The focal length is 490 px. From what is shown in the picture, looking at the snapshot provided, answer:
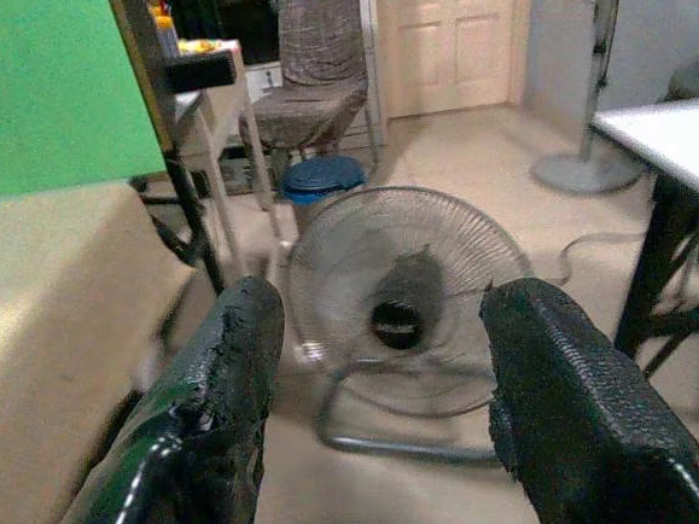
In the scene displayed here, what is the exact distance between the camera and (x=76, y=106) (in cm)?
47.6

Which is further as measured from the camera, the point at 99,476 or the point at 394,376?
the point at 394,376

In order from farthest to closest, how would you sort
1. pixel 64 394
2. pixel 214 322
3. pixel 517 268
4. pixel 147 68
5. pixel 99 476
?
pixel 517 268, pixel 147 68, pixel 64 394, pixel 214 322, pixel 99 476

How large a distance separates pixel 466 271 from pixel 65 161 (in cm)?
55.6

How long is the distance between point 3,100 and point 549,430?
0.572 metres

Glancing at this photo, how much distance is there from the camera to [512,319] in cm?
8.6

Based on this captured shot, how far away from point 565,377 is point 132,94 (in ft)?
1.642

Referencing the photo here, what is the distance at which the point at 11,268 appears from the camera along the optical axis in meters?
0.400

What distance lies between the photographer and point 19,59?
0.454m

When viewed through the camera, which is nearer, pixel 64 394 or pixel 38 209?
pixel 64 394

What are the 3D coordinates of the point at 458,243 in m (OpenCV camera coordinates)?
(0.168, -0.029, 0.760)

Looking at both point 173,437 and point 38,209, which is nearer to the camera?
point 173,437

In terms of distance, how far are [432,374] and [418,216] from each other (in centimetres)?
28.1

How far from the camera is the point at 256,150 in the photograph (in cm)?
137.6

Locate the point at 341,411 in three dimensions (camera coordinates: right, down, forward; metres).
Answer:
(-0.018, 0.308, 1.022)

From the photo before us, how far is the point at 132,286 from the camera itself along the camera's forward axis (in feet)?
1.467

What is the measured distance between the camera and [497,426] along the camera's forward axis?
0.092 m

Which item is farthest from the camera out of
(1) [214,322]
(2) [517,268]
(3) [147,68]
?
(2) [517,268]

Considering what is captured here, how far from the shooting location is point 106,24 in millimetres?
439

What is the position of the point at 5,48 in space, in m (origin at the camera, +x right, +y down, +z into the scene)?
(-0.317, -0.196, 0.450)

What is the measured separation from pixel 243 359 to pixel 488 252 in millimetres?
706

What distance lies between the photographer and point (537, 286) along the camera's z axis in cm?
8.7
